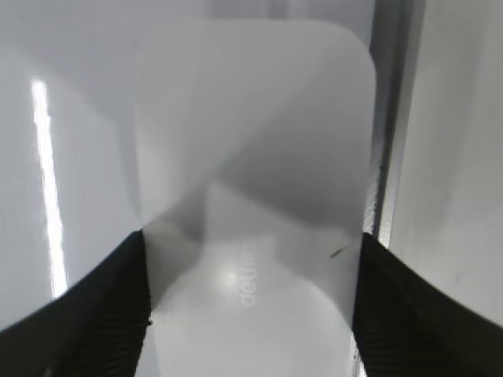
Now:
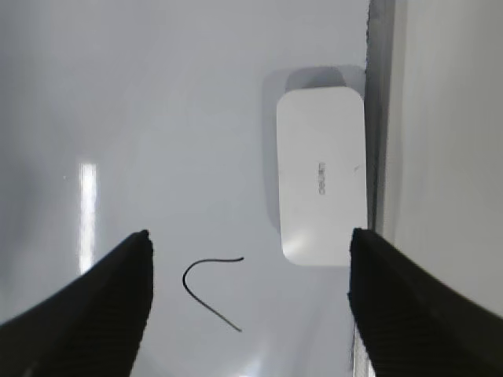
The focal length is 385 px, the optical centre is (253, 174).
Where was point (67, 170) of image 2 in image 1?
out of view
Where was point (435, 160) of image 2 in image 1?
[478, 186]
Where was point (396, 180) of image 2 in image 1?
[408, 216]
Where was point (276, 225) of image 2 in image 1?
hidden
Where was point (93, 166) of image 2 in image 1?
out of view
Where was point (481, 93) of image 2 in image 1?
out of view
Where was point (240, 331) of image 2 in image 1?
out of view
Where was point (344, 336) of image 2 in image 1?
out of view
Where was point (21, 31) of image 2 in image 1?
out of view
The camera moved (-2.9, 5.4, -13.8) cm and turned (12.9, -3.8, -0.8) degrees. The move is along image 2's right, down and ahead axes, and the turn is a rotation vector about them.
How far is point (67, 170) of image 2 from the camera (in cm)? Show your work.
Match in image 1: out of view, so can't triangulate
Depth by eye ≈ 34.9 cm
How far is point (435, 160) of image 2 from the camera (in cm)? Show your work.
Match in image 1: (478, 186)
Lens distortion: small
Without the rotation = (478, 186) rotated by (-12.9, 3.8, 0.8) degrees = (522, 281)
Parallax in y = 281 - 160 = 121 px
Pixels from centre = 281 - 174 = 107 px
Depth = (focal length * move down - pixels from centre * move ahead) / parallax = (385 * 5.4 - 107 * (-13.8)) / 121 = (2079 - (-1476.6)) / 121 = 3555.6 / 121 = 29.4 cm
